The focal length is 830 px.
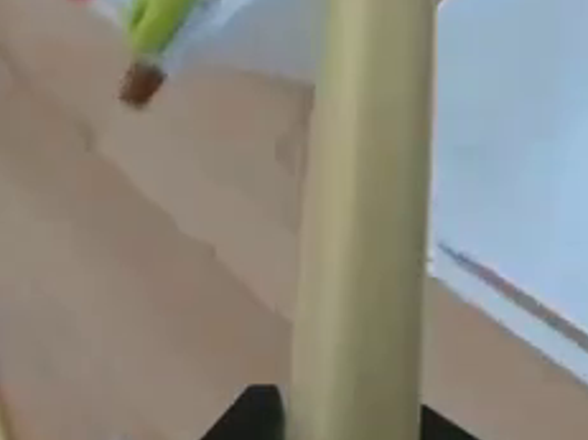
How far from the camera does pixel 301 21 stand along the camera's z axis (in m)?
0.270

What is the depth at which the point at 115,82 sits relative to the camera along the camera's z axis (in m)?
0.401

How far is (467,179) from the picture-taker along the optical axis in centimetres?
27.0

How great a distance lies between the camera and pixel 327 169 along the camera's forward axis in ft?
0.260

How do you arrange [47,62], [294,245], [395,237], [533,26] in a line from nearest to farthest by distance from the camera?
[395,237] → [533,26] → [294,245] → [47,62]

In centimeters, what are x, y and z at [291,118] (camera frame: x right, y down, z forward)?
(-0.2, -4.0, 33.5)

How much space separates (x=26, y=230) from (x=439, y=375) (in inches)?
9.66

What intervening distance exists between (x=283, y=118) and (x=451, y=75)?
10.4 cm

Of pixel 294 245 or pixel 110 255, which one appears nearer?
pixel 294 245

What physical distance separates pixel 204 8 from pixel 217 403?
163 mm

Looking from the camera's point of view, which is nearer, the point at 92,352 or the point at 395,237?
the point at 395,237

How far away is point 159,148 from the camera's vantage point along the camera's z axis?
0.376 metres

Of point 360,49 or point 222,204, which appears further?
point 222,204

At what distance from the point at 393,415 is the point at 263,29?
0.205 metres

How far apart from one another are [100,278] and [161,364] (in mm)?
59

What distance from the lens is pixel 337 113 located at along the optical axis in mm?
80

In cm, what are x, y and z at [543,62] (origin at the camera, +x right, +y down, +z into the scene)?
(7.5, -4.8, 26.0)

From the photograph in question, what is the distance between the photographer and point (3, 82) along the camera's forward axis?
0.459 m

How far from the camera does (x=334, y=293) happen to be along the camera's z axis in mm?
76

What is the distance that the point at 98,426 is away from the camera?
0.374 metres

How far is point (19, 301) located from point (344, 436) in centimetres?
38.1

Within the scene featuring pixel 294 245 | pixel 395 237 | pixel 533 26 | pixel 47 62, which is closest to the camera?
pixel 395 237

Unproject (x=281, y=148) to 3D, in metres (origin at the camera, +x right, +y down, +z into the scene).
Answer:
(-0.006, -0.028, 0.336)
